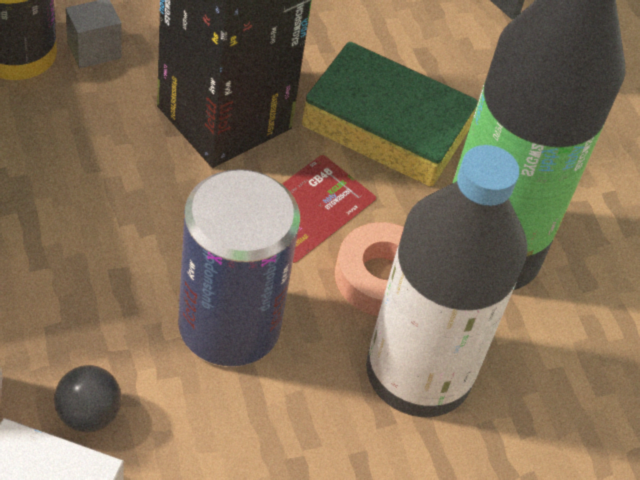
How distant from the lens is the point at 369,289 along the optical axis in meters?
0.838

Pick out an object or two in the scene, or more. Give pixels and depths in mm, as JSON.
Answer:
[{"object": "ball", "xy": [87, 398], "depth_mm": 745}, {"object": "block", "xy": [94, 33], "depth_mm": 929}]

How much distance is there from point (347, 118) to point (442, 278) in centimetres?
24.5

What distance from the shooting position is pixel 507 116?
751 mm

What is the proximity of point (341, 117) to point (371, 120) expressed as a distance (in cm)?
2.1

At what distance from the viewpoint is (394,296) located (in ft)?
2.436

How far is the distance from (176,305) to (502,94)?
25.2 centimetres

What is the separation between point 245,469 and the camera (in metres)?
0.772

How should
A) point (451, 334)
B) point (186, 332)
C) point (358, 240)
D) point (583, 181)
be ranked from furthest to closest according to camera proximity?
1. point (583, 181)
2. point (358, 240)
3. point (186, 332)
4. point (451, 334)

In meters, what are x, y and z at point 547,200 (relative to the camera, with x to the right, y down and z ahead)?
(0.140, -0.024, 0.796)

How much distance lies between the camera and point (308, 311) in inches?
33.28

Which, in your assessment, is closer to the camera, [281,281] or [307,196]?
[281,281]

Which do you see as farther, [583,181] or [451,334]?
[583,181]

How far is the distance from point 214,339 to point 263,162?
17.7cm

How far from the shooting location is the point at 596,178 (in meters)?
0.947

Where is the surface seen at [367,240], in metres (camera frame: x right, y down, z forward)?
(0.032, 0.000, 0.862)

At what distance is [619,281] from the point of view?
0.891 m

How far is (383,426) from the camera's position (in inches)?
31.51
